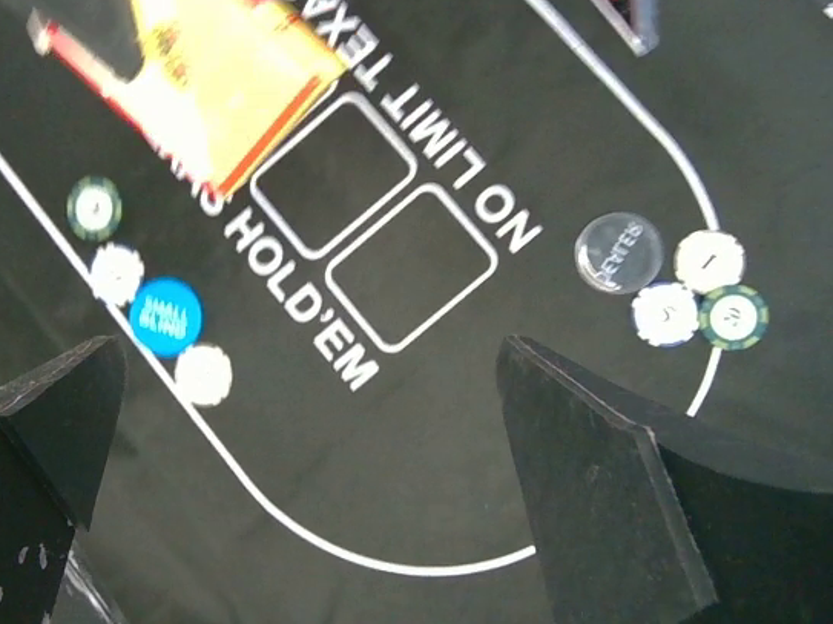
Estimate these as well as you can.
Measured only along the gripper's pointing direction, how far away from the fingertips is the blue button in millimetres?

177 millimetres.

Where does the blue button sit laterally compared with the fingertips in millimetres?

Left 97 millimetres.

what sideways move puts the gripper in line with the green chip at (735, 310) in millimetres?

Right 256 millimetres.

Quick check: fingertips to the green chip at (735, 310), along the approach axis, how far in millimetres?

149 millimetres.

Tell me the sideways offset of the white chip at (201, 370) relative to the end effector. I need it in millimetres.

Left 74 millimetres.

